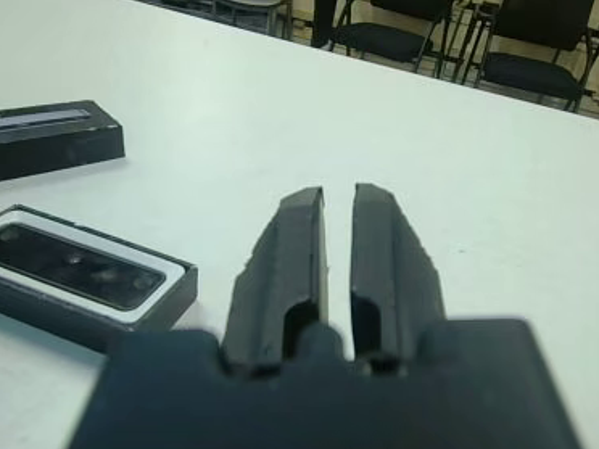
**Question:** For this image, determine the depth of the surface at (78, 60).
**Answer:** 53.7 centimetres

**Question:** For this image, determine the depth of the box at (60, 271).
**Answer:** 23.0 centimetres

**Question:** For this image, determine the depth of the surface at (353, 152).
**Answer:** 43.3 centimetres

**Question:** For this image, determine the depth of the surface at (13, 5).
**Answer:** 67.8 centimetres

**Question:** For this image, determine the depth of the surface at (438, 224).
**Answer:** 34.9 centimetres

